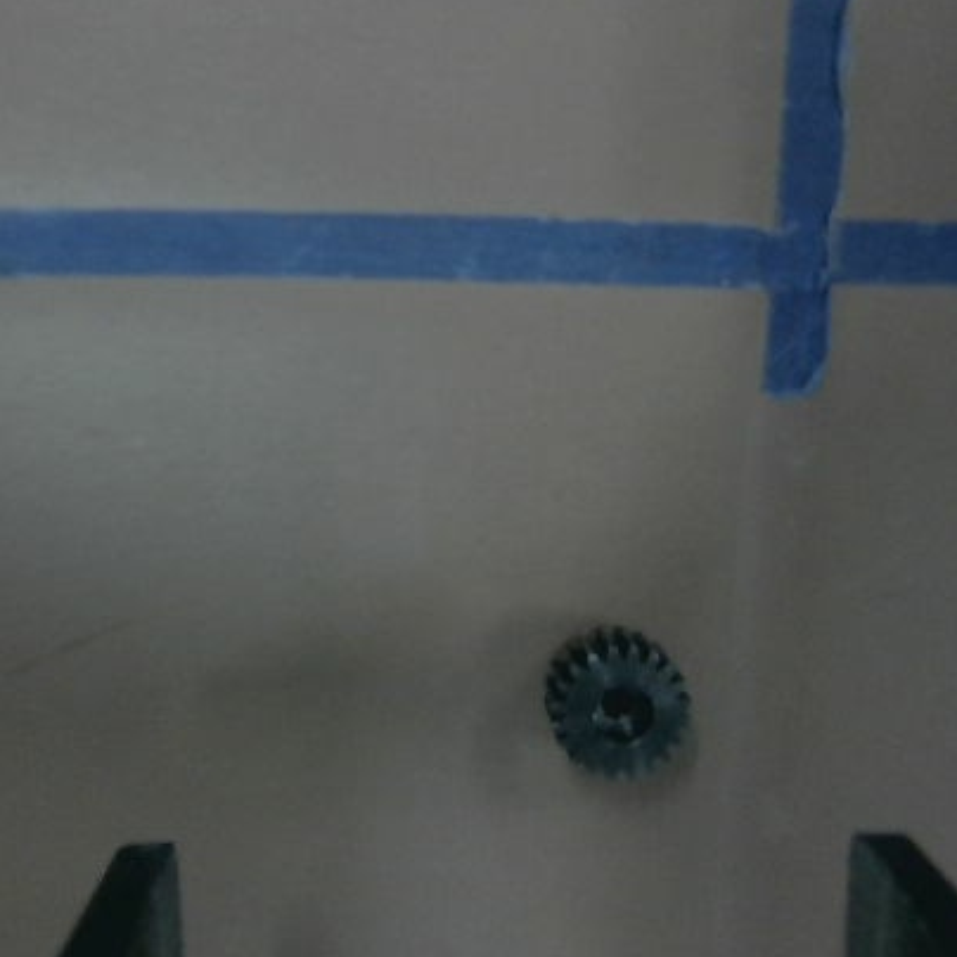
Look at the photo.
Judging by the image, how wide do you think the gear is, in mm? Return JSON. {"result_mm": 22}
